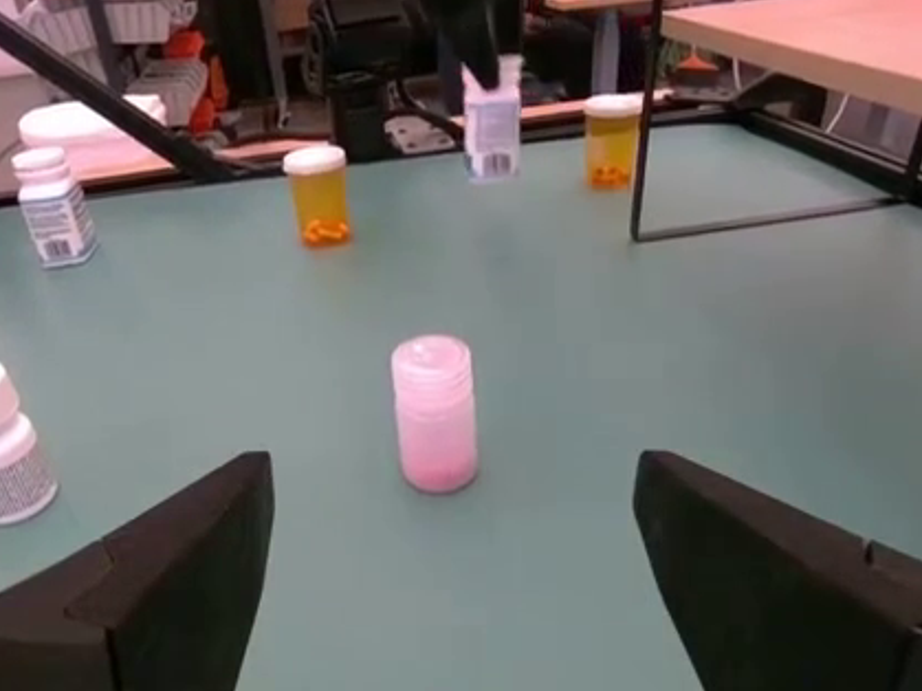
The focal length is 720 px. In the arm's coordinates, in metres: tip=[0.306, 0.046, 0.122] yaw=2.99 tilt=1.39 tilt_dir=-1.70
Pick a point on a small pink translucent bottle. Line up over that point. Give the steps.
Small pink translucent bottle: at (432, 366)
Spot straight below the gripper: below the picture
Error right in the picture ≈ -0.002 m
Error up in the picture ≈ 0.151 m
Picture right, in the arm's axes = (cos(yaw), sin(yaw)) = (cos(2.99), sin(2.99)) = (-0.989, 0.151)
Picture up, in the arm's axes = (-sin(yaw), cos(yaw)) = (-0.151, -0.989)
Move = error right × picture right + error up × picture up = -0.002 × (-0.989, 0.151) + 0.151 × (-0.151, -0.989) = (-0.021, -0.150) m
Target = tip + move = (0.306, 0.046) + (-0.021, -0.150) = (0.285, -0.104) m
Length of the move = √((-0.021)² + (-0.150)²) = 0.151 m
Lined up to begin with (within 0.02 m)? 0.151 ≥ 0.02, so no
